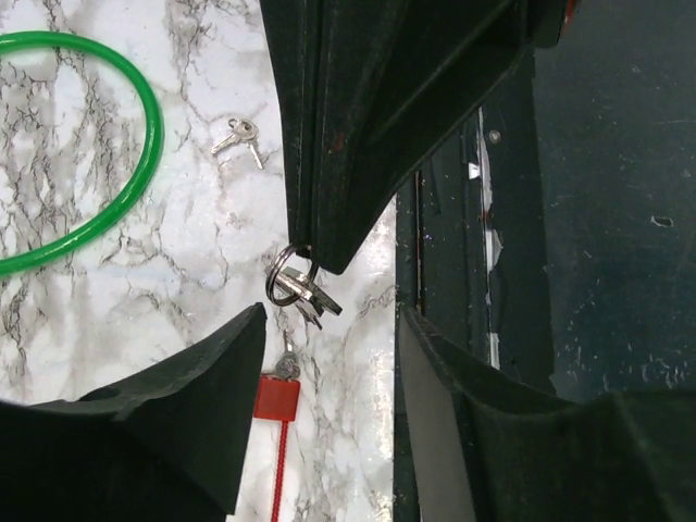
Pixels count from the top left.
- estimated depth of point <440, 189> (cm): 40.6
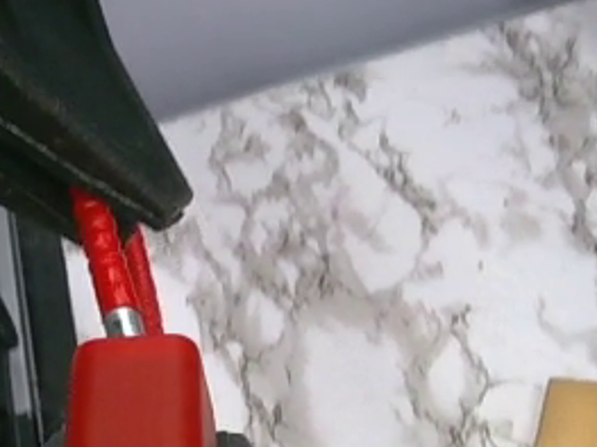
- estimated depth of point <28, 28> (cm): 12.5
